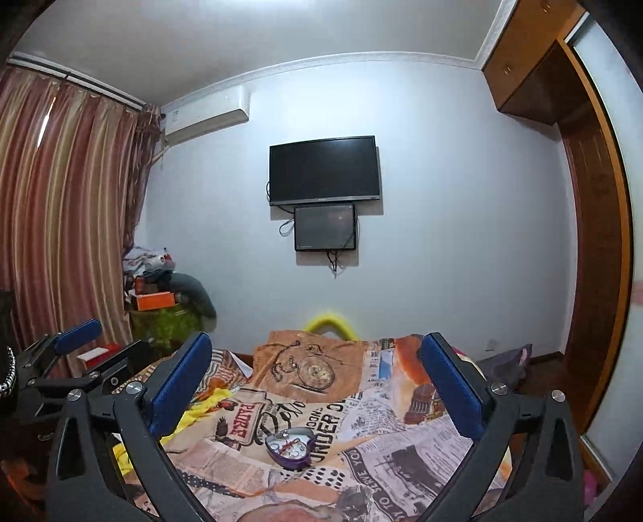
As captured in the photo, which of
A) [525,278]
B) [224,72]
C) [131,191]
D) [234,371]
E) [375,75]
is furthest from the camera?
[131,191]

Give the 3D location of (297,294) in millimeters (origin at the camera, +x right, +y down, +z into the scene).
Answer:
(-108, 199, 1704)

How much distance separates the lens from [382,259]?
1562 millimetres

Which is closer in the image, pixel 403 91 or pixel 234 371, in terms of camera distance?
pixel 234 371

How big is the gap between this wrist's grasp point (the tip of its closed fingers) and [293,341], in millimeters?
812

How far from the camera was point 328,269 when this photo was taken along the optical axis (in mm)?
1646

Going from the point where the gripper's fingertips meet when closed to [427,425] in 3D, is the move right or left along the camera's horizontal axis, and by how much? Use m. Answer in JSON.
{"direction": "right", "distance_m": 0.256}

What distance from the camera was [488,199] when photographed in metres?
1.361

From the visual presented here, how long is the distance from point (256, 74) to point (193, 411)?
2334 mm

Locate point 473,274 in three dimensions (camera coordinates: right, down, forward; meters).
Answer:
(1.083, 0.059, 1.426)

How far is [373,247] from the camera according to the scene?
61.79 inches

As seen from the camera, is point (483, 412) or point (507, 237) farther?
point (507, 237)

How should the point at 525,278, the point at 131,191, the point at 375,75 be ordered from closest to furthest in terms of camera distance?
the point at 525,278, the point at 375,75, the point at 131,191

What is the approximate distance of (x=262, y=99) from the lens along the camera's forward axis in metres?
1.661

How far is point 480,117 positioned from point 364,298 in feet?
5.428

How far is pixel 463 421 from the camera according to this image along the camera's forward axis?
74 millimetres

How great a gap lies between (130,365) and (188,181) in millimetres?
2141

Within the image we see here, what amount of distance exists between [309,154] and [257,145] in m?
0.454

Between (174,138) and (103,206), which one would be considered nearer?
(103,206)

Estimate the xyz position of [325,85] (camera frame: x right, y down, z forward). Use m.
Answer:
(0.096, -1.391, 1.545)

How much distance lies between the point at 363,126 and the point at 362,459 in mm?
1793

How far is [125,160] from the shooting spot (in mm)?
1583

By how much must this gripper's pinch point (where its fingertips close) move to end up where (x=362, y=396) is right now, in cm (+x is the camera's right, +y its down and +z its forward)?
(13.2, 31.5, 46.5)

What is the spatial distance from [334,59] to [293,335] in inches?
80.60

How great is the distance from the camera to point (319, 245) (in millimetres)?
1574

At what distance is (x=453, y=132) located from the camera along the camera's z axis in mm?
1374

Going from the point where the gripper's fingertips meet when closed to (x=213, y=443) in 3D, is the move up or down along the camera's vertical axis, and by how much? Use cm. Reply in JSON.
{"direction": "down", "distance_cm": 34.0}
